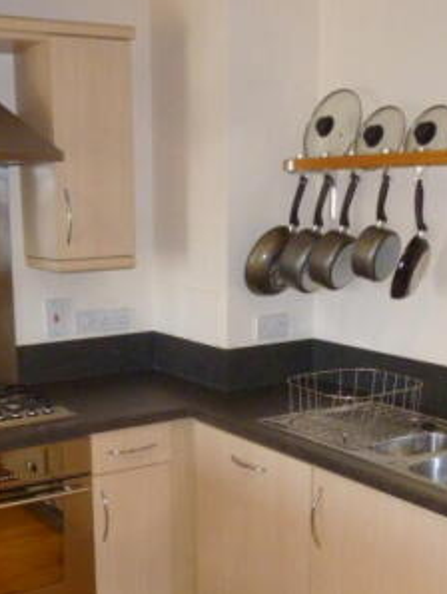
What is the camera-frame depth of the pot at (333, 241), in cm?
269.4
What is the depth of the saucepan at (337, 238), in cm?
269.4
